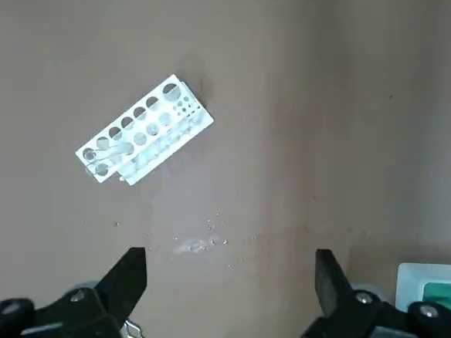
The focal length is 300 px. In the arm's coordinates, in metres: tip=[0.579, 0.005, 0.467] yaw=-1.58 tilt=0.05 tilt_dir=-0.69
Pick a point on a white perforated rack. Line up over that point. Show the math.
White perforated rack: at (158, 125)
Spot straight below the gripper: (240, 162)
Error right in the image ≈ -0.140 m
Error up in the image ≈ 0.075 m
Image right, in the arm's axes = (cos(yaw), sin(yaw)) = (cos(-1.58), sin(-1.58)) = (-0.009, -1.000)
Image up, in the arm's axes = (-sin(yaw), cos(yaw)) = (1.000, -0.009)
Move = error right × image right + error up × image up = -0.140 × (-0.009, -1.000) + 0.075 × (1.000, -0.009) = (0.076, 0.139) m
Goal = tip + move = (0.579, 0.005) + (0.076, 0.139) = (0.655, 0.144) m
Length of the move = √(0.076² + 0.139²) = 0.158 m
Lined up to begin with (within 0.02 m)? 0.158 ≥ 0.02, so no
